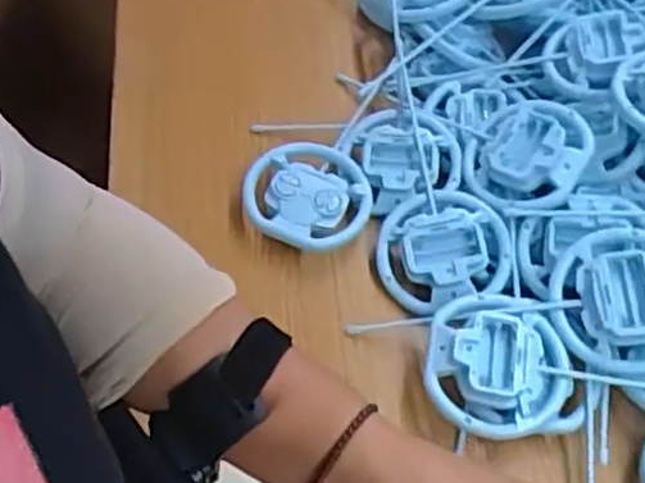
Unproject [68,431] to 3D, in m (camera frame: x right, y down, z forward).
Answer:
(-0.078, 0.058, 0.254)

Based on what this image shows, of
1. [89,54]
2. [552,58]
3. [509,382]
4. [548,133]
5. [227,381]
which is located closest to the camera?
[227,381]

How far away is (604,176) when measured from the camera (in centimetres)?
66.9

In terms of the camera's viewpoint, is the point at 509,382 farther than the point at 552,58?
No

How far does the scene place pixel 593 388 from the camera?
582 millimetres

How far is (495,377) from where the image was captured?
0.573 metres

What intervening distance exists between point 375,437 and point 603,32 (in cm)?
51.3

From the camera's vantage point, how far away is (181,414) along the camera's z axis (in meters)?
0.379

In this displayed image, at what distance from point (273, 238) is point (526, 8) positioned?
321 millimetres

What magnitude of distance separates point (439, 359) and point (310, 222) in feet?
0.519

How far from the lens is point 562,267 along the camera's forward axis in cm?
61.8

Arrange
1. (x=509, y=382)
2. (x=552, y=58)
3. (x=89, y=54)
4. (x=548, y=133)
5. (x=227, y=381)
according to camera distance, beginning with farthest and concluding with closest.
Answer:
1. (x=89, y=54)
2. (x=552, y=58)
3. (x=548, y=133)
4. (x=509, y=382)
5. (x=227, y=381)

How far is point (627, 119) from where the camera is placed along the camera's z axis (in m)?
0.649

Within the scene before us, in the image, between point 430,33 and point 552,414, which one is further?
point 430,33

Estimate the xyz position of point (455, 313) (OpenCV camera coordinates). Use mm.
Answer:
(98, 53, 610)

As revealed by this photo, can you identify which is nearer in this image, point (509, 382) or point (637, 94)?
point (509, 382)

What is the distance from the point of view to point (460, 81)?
74.8 cm

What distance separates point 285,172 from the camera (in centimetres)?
68.9

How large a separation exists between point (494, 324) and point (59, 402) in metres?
0.396

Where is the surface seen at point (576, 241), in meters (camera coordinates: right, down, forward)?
(0.196, 0.000, 0.638)

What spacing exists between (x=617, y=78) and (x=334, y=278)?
0.921ft

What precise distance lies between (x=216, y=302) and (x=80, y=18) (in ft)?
3.637

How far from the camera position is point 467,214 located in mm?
659
